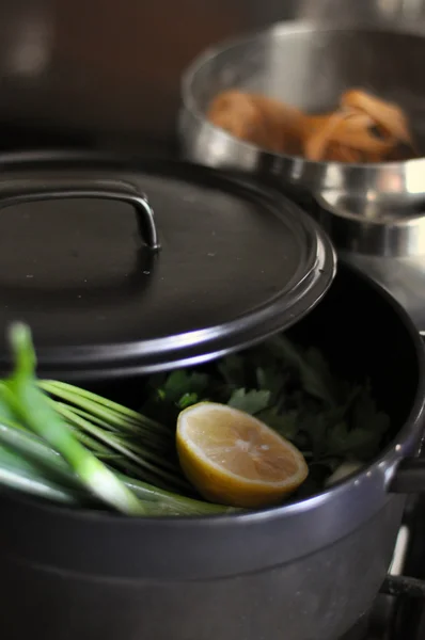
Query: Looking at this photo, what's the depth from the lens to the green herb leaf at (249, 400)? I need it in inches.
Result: 23.5
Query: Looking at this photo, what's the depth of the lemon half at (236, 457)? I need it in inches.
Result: 21.8
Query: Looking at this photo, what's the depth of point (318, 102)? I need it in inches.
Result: 33.9
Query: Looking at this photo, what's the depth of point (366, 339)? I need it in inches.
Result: 25.3
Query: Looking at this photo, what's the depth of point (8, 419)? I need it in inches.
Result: 20.6
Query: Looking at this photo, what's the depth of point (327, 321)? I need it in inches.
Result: 26.6
